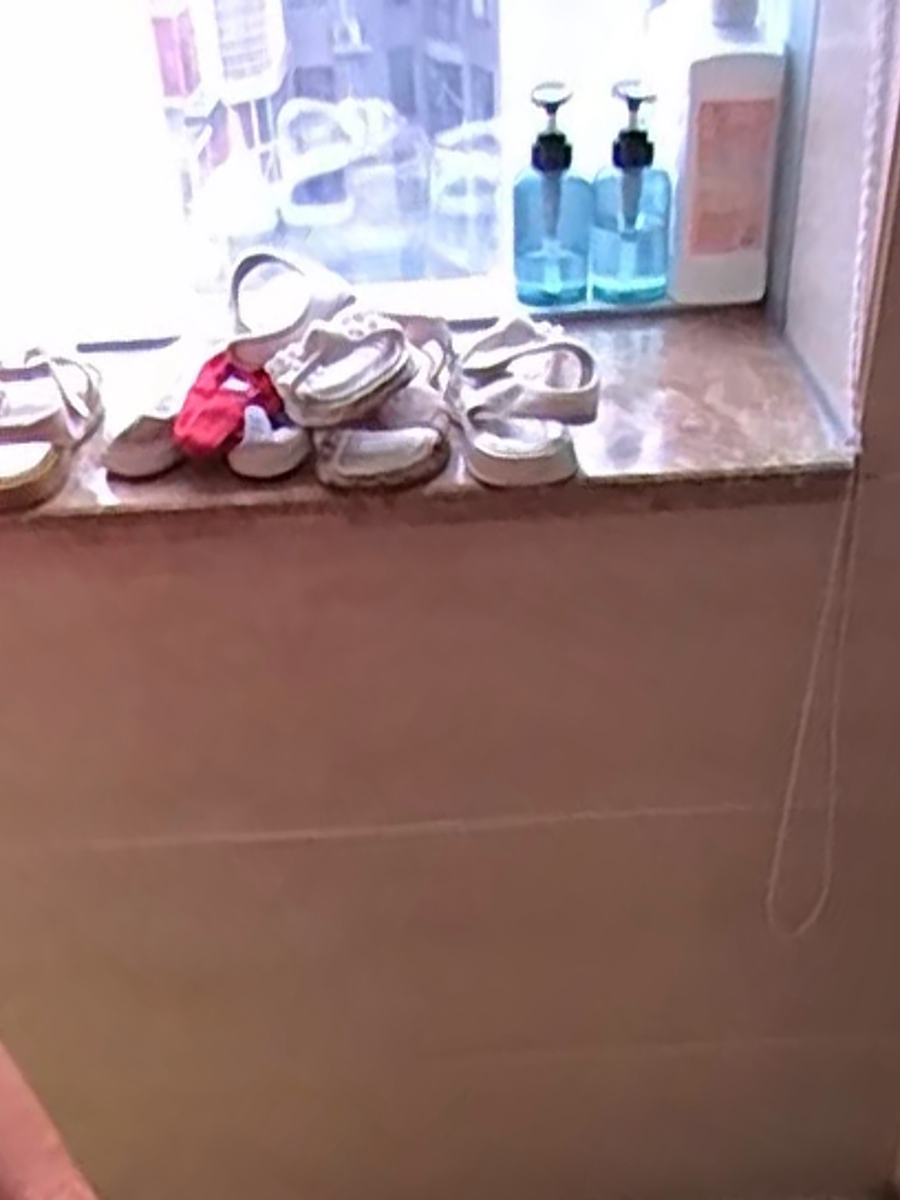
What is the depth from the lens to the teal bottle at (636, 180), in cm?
90.7
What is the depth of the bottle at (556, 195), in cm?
91.8
